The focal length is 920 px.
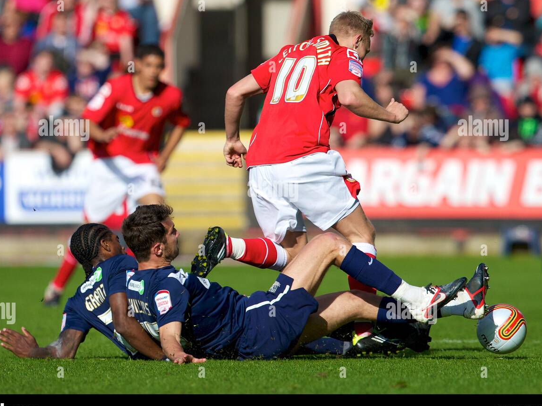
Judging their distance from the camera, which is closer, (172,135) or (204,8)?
(172,135)

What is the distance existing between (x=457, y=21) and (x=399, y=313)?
1304cm

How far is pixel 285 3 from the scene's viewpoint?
21.7 metres

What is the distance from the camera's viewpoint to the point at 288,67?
6.34 metres

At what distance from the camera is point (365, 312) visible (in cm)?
565

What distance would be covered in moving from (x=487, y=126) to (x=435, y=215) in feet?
6.48

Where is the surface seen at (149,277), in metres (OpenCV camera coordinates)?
(-0.70, 0.43, 5.33)

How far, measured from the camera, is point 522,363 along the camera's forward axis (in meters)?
5.57

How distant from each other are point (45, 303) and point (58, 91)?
892 centimetres

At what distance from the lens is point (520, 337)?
565cm

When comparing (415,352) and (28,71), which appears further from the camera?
(28,71)

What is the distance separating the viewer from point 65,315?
5949 mm

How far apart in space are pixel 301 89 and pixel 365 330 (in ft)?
5.49

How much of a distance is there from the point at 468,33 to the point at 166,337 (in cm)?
1385

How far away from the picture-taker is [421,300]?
216 inches

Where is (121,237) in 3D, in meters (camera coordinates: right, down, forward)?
(-1.99, 0.46, 12.27)

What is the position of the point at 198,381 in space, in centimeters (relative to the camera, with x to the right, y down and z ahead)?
(-38, 93, 480)

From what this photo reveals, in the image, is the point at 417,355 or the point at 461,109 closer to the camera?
the point at 417,355

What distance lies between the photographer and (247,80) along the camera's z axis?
6.61 m

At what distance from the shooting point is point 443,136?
16.1 meters
